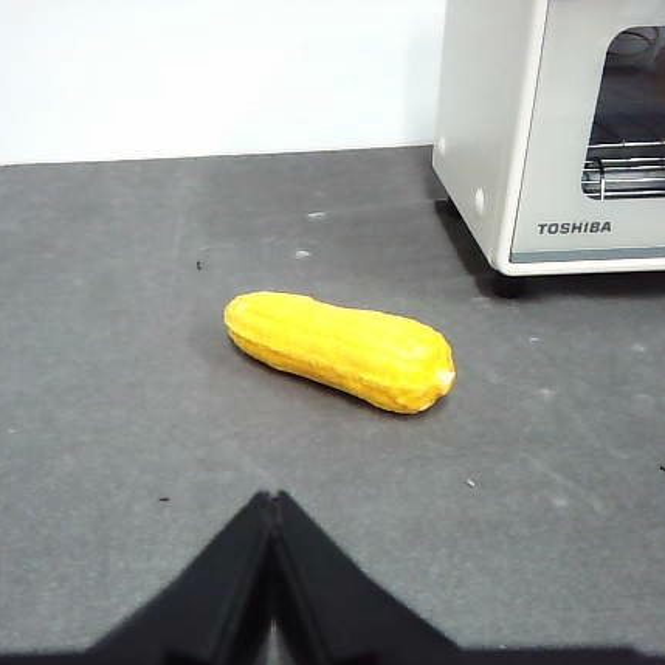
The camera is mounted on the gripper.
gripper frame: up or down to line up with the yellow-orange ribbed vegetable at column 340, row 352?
down
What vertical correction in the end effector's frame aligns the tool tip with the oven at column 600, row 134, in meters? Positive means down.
-0.058
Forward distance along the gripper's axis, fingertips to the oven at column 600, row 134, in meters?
0.291
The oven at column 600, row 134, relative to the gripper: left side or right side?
right
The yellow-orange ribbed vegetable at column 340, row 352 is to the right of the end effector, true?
Yes.
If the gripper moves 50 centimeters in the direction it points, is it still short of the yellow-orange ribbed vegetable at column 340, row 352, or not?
No.
